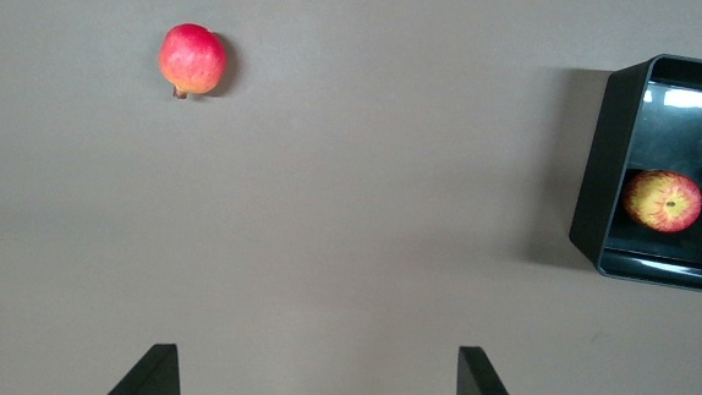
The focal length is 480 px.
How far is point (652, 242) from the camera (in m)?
0.616
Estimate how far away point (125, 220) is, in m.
0.647
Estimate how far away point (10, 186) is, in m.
0.645
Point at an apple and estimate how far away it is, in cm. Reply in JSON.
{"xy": [663, 199], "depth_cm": 54.2}
